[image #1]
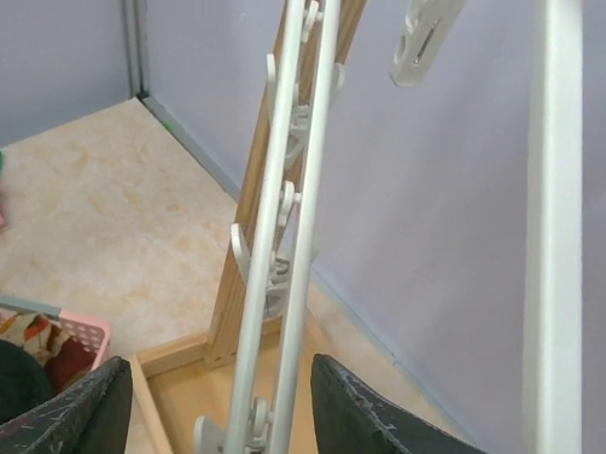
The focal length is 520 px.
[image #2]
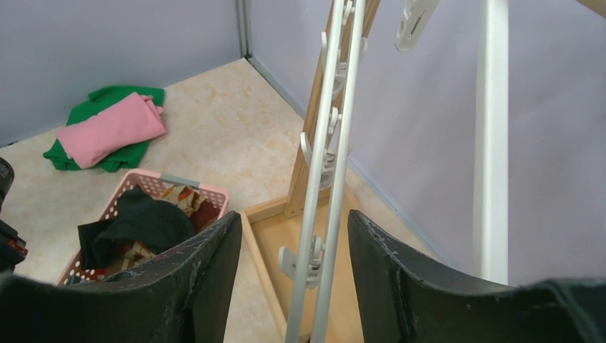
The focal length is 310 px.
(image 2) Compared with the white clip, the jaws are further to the left in the image.
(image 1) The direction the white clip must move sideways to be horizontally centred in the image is left.
